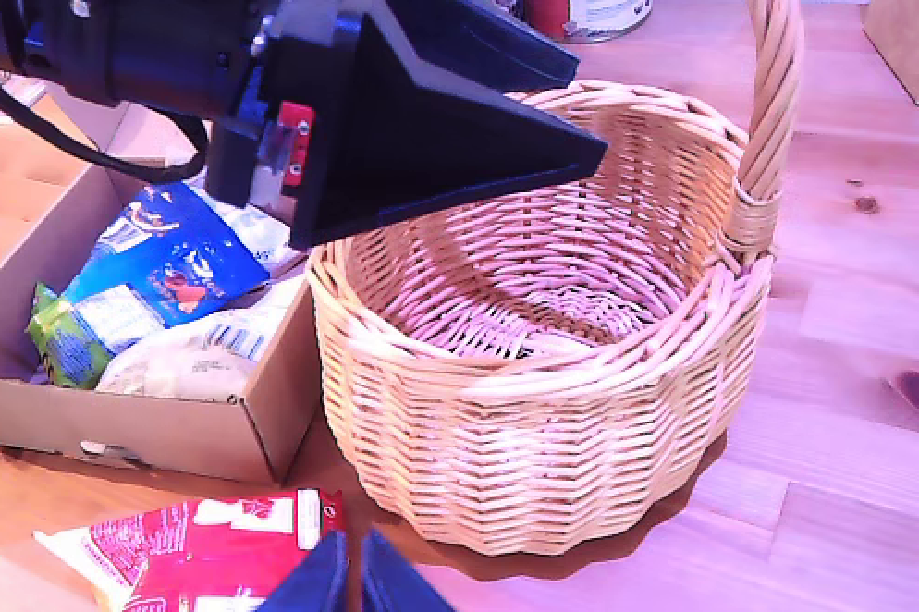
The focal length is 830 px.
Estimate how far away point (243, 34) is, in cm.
20.3
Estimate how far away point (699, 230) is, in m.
0.406
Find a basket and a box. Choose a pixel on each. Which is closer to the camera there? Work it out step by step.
Basket: at (583, 368), depth ~ 28.6 cm
Box: at (13, 413), depth ~ 43.6 cm
Depths: 28.6 < 43.6
Closer: basket
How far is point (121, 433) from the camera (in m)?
0.420
